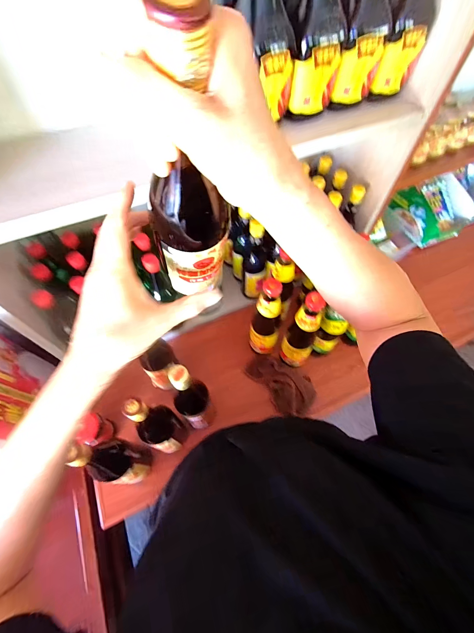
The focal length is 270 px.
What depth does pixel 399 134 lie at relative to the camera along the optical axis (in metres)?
0.57

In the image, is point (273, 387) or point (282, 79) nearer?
point (282, 79)

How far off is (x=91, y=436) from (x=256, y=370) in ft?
1.31

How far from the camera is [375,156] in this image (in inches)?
25.17

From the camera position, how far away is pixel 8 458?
0.732 ft

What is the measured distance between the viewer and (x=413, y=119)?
1.789 feet

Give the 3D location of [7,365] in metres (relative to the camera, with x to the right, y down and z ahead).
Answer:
(-0.421, 0.089, 0.501)

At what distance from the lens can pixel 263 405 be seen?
679 millimetres

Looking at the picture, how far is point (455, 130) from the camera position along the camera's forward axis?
67.9 cm

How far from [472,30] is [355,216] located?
1.185 ft

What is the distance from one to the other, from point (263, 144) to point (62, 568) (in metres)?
0.81

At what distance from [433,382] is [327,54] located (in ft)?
1.62

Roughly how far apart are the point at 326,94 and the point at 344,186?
0.29 m

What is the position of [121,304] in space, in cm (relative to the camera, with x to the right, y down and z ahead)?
(-9.3, -1.0, 22.2)

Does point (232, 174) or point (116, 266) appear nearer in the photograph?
point (232, 174)

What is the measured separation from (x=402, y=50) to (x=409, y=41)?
0.01m

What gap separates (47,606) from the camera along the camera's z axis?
1.653 feet

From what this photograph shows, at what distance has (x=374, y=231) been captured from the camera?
915 mm

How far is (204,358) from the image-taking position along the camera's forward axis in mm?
780

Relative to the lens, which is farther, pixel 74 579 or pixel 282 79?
pixel 74 579

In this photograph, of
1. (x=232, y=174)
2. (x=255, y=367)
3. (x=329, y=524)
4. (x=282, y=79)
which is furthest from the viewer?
(x=255, y=367)

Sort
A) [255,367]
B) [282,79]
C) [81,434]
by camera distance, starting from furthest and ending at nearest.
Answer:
[255,367] → [81,434] → [282,79]

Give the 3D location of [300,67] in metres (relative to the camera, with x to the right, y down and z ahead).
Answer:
(0.098, -0.383, 0.422)
